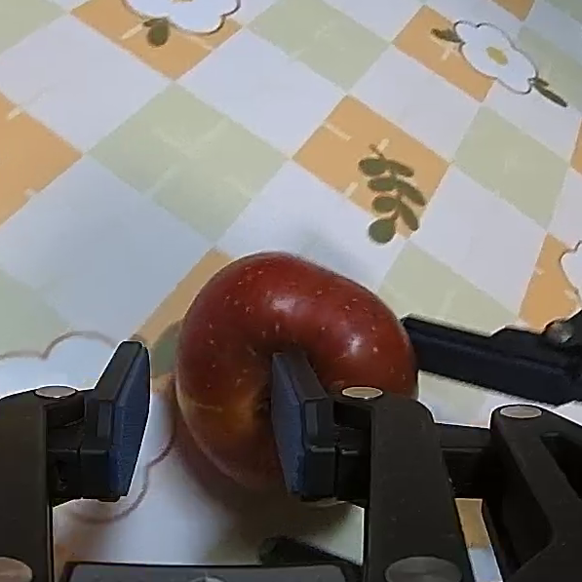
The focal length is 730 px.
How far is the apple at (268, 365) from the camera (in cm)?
17.1
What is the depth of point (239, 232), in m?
0.25
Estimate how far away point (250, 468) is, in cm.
15.7
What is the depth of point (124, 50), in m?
0.29
